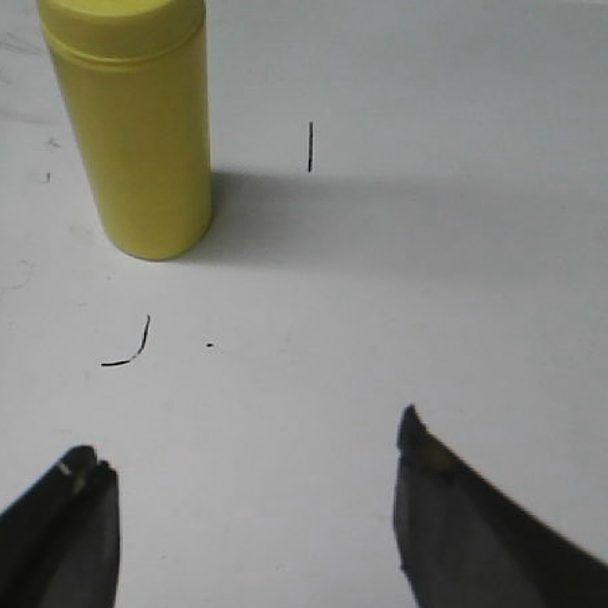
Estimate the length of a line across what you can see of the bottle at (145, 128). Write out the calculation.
Real size ~ 5.8 cm
Opposite edges: (74, 130), (207, 127)
Size in the image = sqrt((207 - 74)**2 + (130 - 127)**2) = 133 px
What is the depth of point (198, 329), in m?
0.351
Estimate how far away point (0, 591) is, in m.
0.071
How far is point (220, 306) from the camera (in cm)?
35.7
